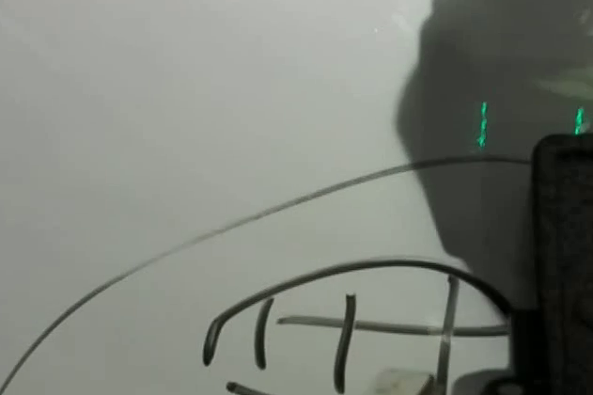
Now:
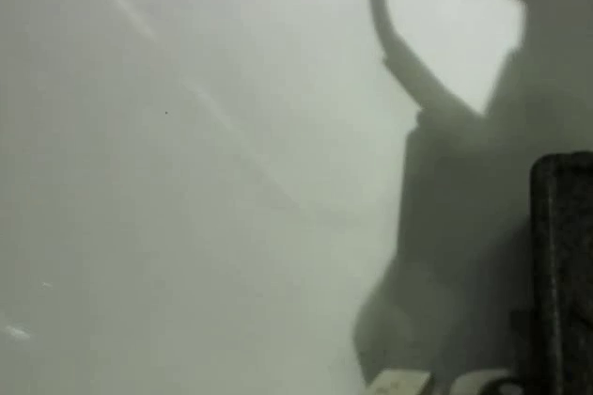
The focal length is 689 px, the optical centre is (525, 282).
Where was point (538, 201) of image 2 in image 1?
moved
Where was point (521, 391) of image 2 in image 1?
on the gripper
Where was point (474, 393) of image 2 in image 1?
on the gripper
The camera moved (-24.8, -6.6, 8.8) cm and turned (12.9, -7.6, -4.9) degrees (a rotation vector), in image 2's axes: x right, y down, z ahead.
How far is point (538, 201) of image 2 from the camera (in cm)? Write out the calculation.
Match in image 1: it moved, so can't triangulate
Depth by eye ~ 16.9 cm
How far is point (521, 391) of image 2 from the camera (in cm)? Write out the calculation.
Match in image 1: it moves with the camera, so can't triangulate
Depth by eye ~ 12.3 cm
